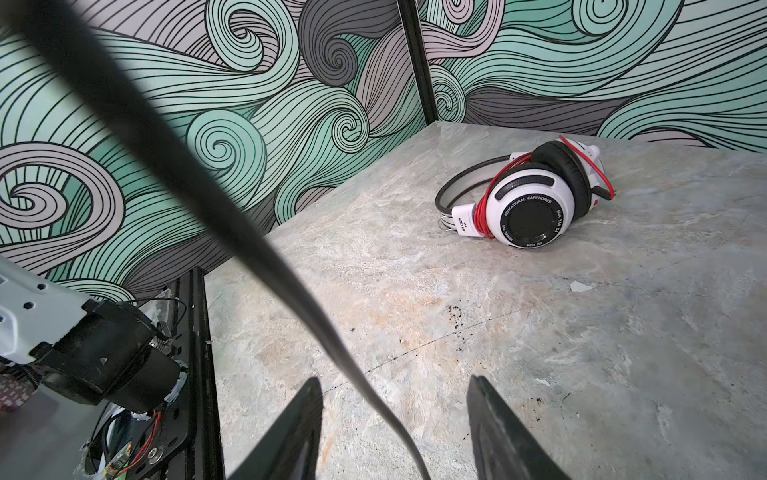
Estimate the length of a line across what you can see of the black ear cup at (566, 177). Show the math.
Physical size ≈ 9.1 cm
Opposite edges: (540, 145), (589, 205)
Size in pixels = √((589 - 540)² + (205 - 145)²) = 77 px
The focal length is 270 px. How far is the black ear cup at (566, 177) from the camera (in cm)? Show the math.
Distance from the camera = focal length · physical size / size in pixels = 270 · 9.1 / 77 = 31.9 cm
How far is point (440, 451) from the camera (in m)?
0.234
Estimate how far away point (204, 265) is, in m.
0.636
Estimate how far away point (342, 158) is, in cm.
74.0
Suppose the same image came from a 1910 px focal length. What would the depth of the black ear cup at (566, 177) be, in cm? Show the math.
Distance from the camera = focal length · physical size / size in pixels = 1910 · 9.1 / 77 = 225.7 cm
